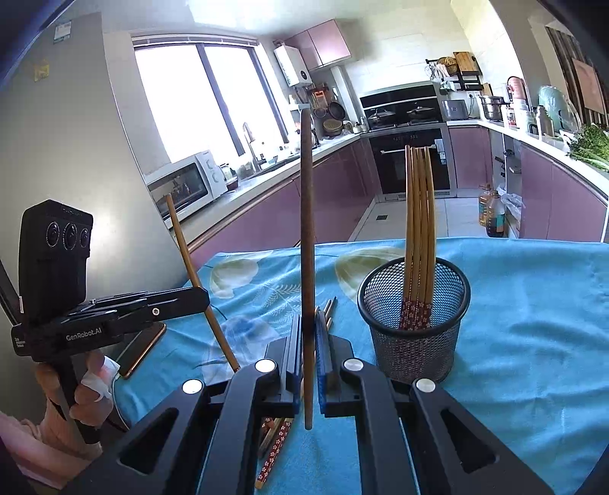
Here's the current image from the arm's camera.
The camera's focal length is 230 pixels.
estimated depth of point (322, 158) (m)	1.570
point (162, 315) vs point (299, 421) nearer	point (162, 315)
measured depth of point (201, 187) (m)	0.993
measured depth of point (287, 412) (m)	0.069
